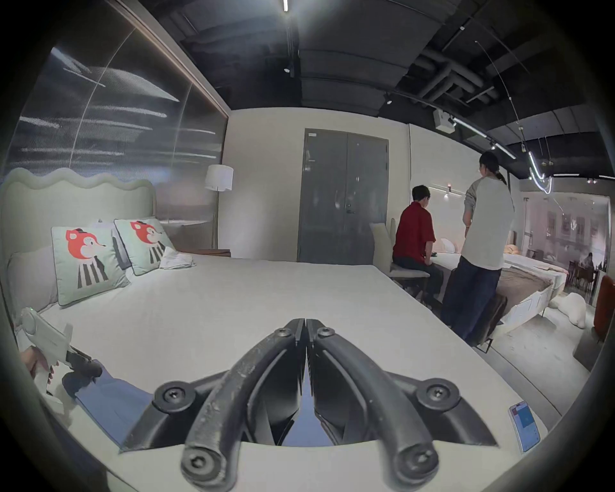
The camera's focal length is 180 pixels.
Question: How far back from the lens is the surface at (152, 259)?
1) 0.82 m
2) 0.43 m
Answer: 1) 0.82 m

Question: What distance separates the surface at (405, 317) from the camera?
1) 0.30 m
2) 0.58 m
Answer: 2) 0.58 m

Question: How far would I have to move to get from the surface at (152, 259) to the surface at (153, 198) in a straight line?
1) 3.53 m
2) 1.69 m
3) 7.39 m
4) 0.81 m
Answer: 4) 0.81 m

